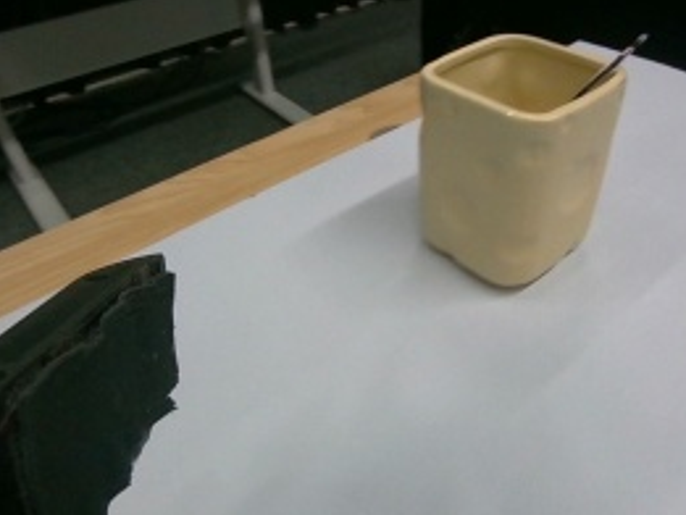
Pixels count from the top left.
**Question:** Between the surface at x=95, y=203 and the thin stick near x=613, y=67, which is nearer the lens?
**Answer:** The thin stick near x=613, y=67.

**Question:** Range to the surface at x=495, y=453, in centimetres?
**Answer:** Approx. 24.6 cm.

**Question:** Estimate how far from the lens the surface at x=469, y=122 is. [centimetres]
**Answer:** Approx. 26.9 cm.

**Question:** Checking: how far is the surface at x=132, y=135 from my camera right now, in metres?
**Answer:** Approx. 1.815 m.

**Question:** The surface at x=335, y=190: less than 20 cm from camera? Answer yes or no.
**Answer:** No.

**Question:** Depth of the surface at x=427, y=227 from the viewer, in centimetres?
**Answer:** Approx. 34.0 cm.

